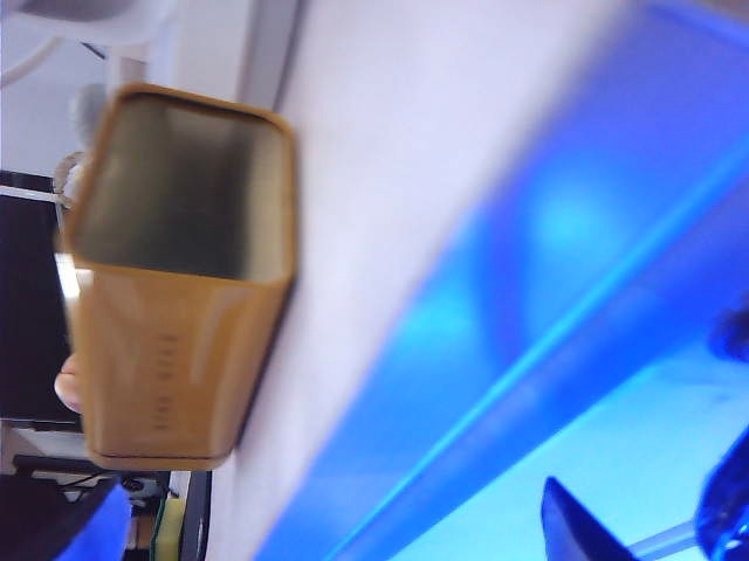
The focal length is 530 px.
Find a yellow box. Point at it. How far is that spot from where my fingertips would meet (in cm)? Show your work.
Where the fingertips would meet: pixel (331, 485), depth: about 9.6 cm
Yellow box: pixel (176, 274), depth: about 14.0 cm
Forward = object depth - fingertip depth = 14.0 - 9.6 = 4.4 cm
Right of the fingertips: about -4.5 cm
Down from the fingertips: about -3.8 cm
Distance = sqrt(forward^2 + right^2 + down^2) = sqrt(4.4^2 + (-4.5)^2 + (-3.8)^2) = 7.4 cm
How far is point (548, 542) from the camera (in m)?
0.089
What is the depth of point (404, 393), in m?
0.089
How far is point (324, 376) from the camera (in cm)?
11.3
